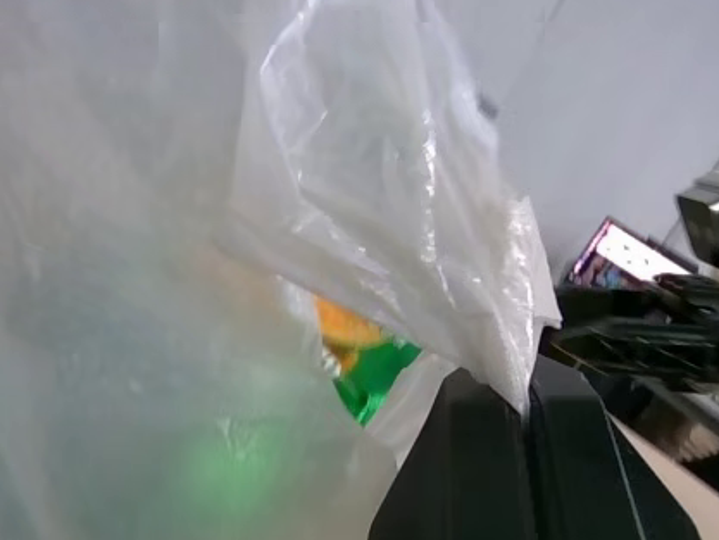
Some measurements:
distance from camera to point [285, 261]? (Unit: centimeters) 9.7
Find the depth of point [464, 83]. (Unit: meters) 0.098
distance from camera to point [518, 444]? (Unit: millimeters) 69
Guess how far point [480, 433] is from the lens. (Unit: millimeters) 69
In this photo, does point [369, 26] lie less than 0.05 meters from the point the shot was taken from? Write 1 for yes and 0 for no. 0
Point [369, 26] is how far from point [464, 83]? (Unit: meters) 0.015
